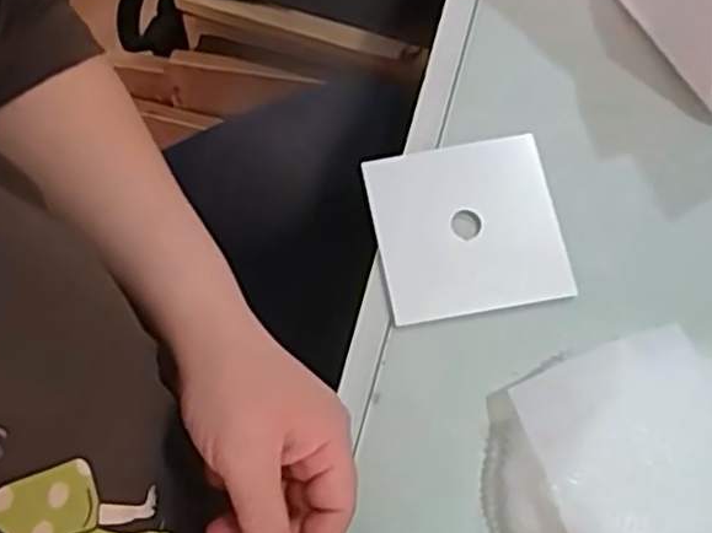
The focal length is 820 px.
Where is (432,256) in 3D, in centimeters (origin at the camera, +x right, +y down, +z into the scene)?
(4.1, -0.5, 44.5)

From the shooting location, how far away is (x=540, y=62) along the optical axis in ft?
1.64

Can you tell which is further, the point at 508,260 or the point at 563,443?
the point at 508,260

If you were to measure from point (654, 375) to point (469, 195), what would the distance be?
5.37 inches

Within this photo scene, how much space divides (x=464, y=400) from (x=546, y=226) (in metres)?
0.11

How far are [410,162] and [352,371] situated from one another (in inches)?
4.82

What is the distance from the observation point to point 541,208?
1.501 feet

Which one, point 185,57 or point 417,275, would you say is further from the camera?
point 185,57

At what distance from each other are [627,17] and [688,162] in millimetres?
96

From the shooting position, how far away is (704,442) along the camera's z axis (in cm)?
38.0

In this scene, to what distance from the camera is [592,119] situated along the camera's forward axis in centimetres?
48.8

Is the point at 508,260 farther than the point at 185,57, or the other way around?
the point at 185,57

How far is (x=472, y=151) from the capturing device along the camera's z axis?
1.521ft

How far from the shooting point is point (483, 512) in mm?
403

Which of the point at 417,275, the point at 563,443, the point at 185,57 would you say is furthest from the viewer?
the point at 185,57

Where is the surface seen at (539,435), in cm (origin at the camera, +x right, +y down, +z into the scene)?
(8.5, 8.0, 38.3)

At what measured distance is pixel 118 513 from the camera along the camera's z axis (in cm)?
29.4

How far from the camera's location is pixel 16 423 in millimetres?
259

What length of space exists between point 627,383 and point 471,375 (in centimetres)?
7.6

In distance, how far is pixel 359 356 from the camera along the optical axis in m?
0.43

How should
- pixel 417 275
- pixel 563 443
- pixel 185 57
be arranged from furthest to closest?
pixel 185 57 → pixel 417 275 → pixel 563 443

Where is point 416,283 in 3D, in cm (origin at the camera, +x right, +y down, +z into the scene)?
(3.2, 1.0, 43.9)

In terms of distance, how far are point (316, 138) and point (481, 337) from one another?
0.655ft
